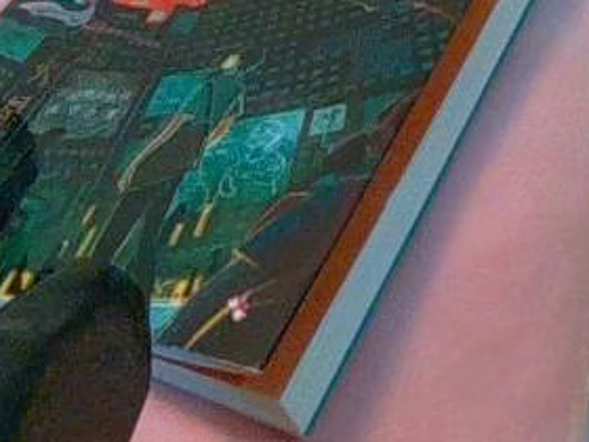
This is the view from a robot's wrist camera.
1. Quick one: how much further out is the surface at (543, 407) than the surface at (171, 356)?
The gap is 2.4cm.
2. Quick one: depth of the surface at (358, 41)?
18.8cm, roughly.
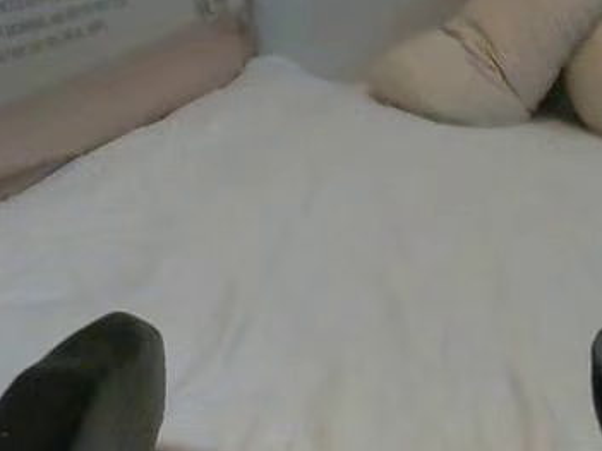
3. Quick one: depth of the surface at (252, 139)?
83.4cm, roughly.
